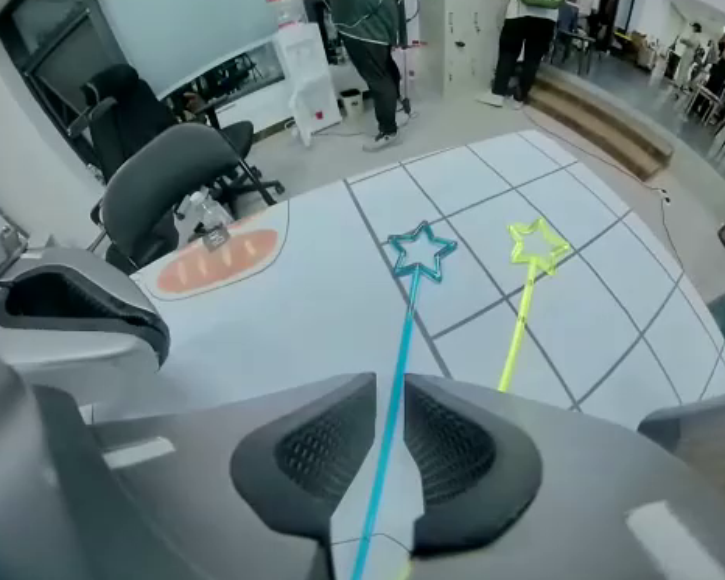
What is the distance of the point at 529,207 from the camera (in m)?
0.142

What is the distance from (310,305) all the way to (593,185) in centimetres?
25.3

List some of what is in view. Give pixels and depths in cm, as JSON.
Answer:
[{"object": "yellow star stick", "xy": [534, 244], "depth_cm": 13.0}, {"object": "blue star stick", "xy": [422, 252], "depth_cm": 14.7}]

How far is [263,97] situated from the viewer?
165.2 centimetres

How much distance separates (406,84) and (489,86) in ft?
2.789

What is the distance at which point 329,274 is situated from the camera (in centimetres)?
15.6

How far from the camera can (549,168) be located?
0.153 meters

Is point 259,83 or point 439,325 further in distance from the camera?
point 259,83

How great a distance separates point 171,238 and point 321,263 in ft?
3.357

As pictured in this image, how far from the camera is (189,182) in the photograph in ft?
1.850

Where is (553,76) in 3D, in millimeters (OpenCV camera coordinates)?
(1758, -1966, 1233)

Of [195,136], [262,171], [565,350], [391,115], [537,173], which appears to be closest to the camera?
[565,350]

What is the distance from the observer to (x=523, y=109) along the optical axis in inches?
54.07

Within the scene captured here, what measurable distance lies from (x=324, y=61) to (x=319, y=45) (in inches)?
4.82

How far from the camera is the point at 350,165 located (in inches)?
56.91

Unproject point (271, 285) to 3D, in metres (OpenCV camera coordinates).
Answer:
(-0.064, -0.002, 0.162)

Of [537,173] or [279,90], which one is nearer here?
[537,173]

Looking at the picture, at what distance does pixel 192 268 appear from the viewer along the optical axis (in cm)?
18.6
